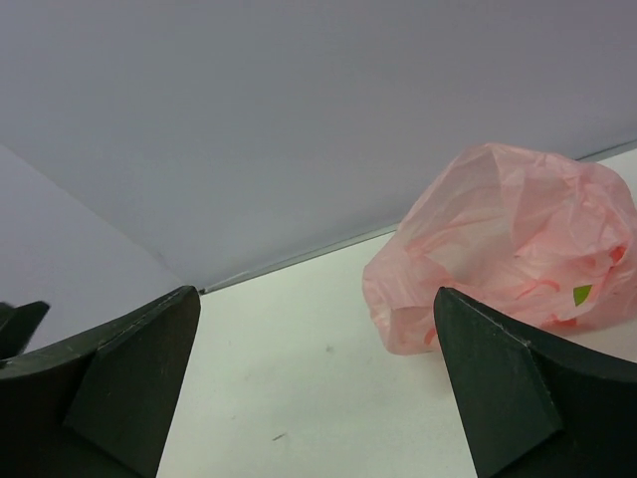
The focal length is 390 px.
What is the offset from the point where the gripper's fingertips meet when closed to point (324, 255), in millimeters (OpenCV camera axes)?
(23, 21, 762)

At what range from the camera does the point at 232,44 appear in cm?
63.6

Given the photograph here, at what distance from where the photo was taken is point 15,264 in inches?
32.26

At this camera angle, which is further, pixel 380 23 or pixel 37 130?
pixel 37 130

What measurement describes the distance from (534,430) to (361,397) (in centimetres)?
57.5

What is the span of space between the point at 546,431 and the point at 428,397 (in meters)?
0.526

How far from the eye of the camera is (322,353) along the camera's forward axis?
0.719 m

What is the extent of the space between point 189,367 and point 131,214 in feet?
1.343

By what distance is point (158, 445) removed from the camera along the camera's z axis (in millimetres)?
113

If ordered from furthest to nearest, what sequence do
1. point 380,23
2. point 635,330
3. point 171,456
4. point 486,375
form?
point 171,456, point 380,23, point 635,330, point 486,375

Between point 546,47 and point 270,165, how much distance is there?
1.703 feet

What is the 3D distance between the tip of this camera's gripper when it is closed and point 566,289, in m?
0.426

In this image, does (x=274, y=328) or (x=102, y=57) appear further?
(x=274, y=328)

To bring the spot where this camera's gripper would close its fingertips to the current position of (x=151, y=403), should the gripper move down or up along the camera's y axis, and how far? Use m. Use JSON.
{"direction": "down", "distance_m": 0.025}

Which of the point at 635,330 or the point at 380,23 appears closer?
the point at 635,330

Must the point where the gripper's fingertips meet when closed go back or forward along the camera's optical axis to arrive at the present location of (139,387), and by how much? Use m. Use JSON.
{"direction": "back", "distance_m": 0.048}

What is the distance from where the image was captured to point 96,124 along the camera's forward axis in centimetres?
79.2

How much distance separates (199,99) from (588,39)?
0.633m

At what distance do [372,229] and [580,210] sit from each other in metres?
0.481

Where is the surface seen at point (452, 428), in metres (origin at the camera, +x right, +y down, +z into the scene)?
(0.179, 0.249, 0.506)

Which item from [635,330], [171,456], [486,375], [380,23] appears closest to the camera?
[486,375]

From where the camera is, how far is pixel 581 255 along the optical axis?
0.430 m

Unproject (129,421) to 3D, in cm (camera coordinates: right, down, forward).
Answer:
(-4.6, 4.6, 9.6)

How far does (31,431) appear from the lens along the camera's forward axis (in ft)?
0.209

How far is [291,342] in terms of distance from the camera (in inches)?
30.97

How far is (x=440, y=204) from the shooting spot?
1.826 ft

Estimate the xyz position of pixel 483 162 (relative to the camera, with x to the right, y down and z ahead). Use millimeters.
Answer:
(222, -98, 515)
